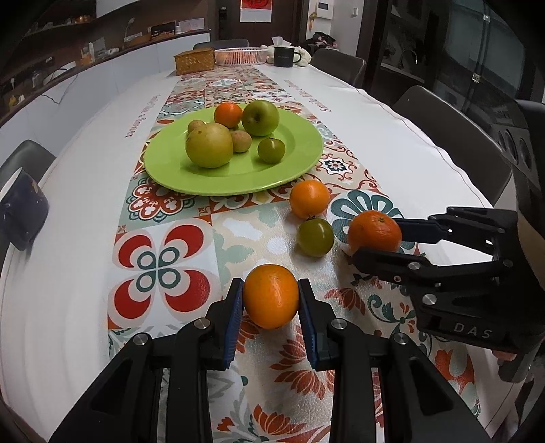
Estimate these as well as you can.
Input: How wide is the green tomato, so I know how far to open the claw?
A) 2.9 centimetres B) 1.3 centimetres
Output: A) 2.9 centimetres
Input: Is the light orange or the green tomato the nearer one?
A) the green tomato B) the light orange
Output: B) the light orange
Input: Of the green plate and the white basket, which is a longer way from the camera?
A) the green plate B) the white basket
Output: B) the white basket
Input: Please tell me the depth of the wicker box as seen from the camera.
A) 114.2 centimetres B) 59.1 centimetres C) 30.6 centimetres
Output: B) 59.1 centimetres
